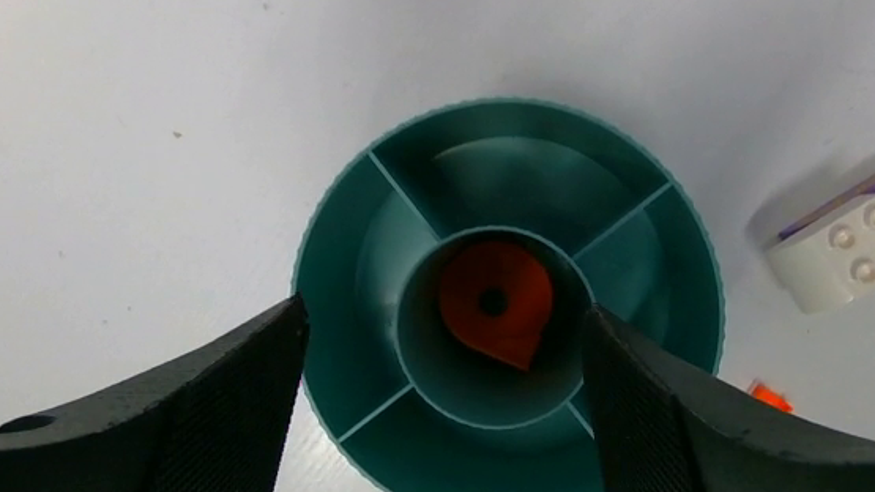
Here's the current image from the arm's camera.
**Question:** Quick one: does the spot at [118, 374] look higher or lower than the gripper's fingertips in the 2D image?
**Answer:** lower

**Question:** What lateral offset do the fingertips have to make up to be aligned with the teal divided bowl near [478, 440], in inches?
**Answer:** 0.5 in right

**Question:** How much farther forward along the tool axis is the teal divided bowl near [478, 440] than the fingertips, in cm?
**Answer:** around 2.6 cm

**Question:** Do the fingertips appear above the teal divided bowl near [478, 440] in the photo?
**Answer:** yes

